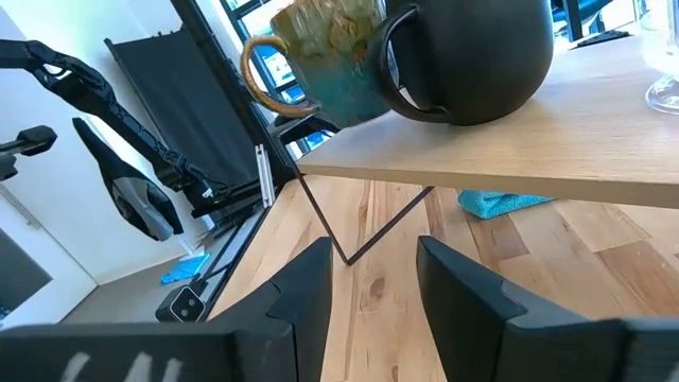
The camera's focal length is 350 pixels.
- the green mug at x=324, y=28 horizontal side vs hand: left
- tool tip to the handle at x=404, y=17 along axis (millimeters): 133
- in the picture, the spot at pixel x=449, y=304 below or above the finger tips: below
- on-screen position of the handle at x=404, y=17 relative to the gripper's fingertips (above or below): above
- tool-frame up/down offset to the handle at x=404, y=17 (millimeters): up by 81
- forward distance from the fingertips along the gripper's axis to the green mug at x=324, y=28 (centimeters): 20
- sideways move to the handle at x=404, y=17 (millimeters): right by 24
